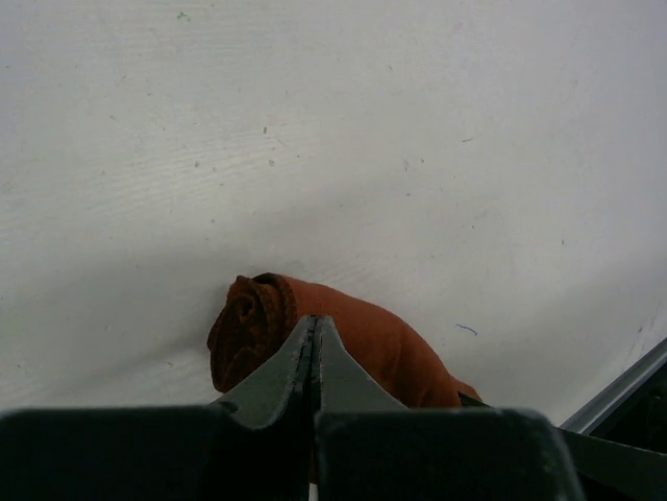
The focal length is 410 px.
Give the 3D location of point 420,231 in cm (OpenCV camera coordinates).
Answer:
(5.7, -1.6, 28.9)

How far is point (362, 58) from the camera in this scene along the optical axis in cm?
26.3

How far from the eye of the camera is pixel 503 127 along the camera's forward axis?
326mm

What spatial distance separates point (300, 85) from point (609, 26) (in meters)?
0.345

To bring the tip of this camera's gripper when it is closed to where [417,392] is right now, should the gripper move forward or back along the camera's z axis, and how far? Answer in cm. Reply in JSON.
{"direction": "forward", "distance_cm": 5.5}

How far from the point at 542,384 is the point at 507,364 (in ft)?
0.174

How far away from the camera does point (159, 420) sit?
0.033m

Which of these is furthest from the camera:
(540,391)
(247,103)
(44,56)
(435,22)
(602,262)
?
(602,262)

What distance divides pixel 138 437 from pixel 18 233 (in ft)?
0.652

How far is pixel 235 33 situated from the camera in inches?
8.82

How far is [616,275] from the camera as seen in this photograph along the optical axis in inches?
16.16

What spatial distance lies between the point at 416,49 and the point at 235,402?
279 mm

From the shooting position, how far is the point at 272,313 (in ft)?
0.578

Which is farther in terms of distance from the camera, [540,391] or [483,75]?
[540,391]

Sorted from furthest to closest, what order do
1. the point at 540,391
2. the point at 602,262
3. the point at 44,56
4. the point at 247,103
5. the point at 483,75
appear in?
the point at 602,262, the point at 540,391, the point at 483,75, the point at 247,103, the point at 44,56

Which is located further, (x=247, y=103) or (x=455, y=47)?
(x=455, y=47)

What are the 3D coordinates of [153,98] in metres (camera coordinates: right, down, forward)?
(-0.095, -0.079, 0.206)

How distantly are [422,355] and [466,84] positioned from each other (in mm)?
212

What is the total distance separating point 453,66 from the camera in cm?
30.0

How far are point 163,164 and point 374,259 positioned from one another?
14.0 centimetres

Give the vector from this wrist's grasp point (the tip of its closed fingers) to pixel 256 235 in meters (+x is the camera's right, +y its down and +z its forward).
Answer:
(-0.040, -0.035, 0.085)

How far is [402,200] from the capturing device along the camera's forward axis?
0.921 ft

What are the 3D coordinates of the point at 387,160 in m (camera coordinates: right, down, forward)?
(0.032, -0.063, 0.274)

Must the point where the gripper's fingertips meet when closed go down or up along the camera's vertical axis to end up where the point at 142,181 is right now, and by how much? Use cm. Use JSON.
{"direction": "up", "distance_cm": 6.1}

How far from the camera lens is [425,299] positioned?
29.3 cm

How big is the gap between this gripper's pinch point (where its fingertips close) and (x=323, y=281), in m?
0.106

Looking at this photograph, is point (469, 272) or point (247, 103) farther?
point (469, 272)
